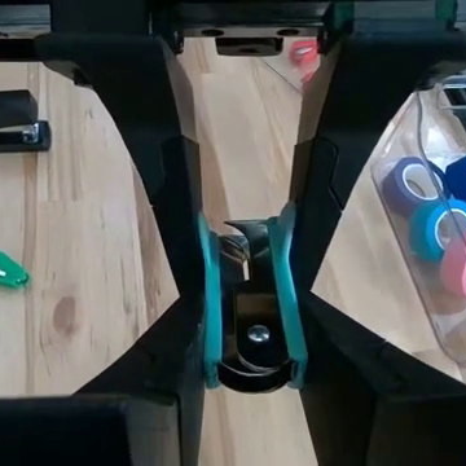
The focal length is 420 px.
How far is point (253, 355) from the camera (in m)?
0.093
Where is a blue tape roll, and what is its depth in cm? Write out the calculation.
Position in the image: (432, 228)
Edges: (424, 205), (451, 240)
Span in the image = √((451 - 424)² + (240 - 205)²) = 44 px
Physical span ≈ 4.0 cm
Depth = focal length · physical span / span in the image = 420 · 4.0 / 44 = 38.2 cm
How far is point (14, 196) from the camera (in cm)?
38.4
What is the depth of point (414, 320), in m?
0.388
